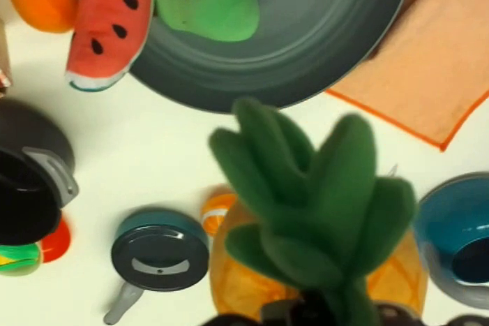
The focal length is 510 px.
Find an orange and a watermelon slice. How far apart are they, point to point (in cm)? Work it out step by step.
Orange: pixel (52, 17), depth ≈ 38.3 cm
Watermelon slice: pixel (104, 24), depth ≈ 35.6 cm
Difference across the image ≈ 4.8 cm
Depth difference = 38.3 − 35.6 = 2.7 cm
Straight-line distance = √(difference across the image² + depth difference²) = √(4.8² + 2.7²) = 5.5 cm
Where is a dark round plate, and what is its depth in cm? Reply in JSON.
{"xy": [328, 13], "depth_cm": 42.6}
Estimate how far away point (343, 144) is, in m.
0.14
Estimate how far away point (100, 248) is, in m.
0.61
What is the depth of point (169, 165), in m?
0.53
